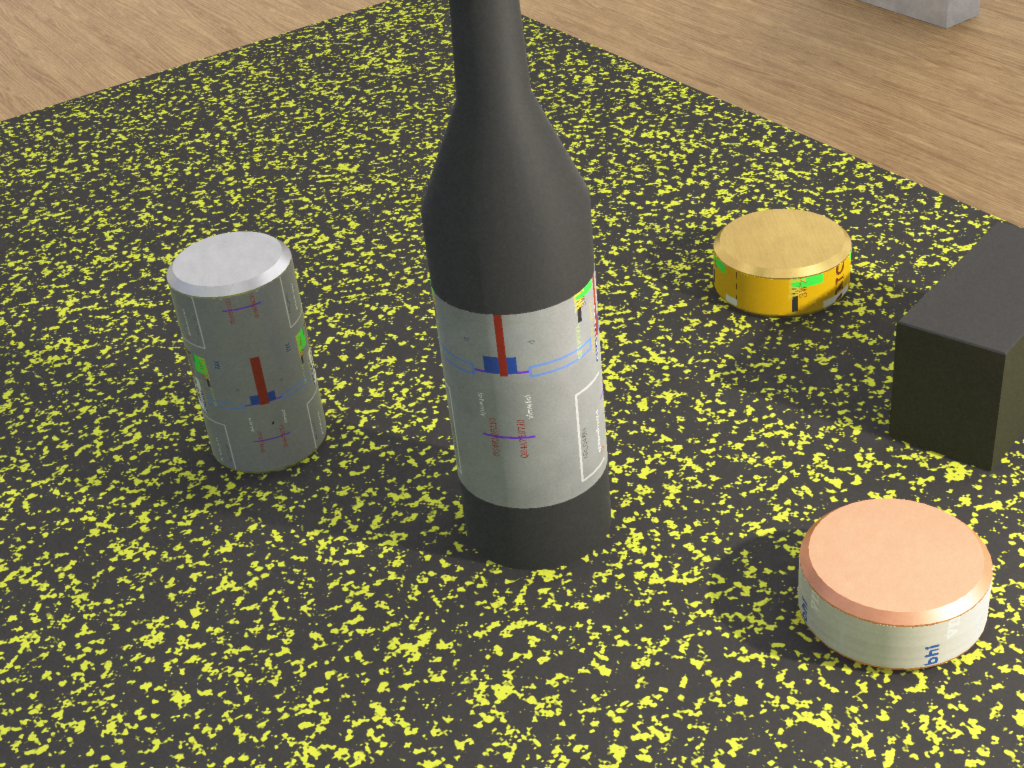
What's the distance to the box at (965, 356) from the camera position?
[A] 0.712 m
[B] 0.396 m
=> A
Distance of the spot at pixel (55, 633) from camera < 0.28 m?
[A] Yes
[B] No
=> B
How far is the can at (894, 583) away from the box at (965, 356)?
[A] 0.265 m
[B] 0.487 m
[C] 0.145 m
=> C
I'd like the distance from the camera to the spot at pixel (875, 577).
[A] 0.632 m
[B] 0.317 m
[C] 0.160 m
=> A
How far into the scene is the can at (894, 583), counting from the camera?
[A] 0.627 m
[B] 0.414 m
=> A
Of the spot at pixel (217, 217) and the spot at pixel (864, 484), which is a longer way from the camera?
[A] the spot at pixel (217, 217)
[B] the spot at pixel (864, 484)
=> A
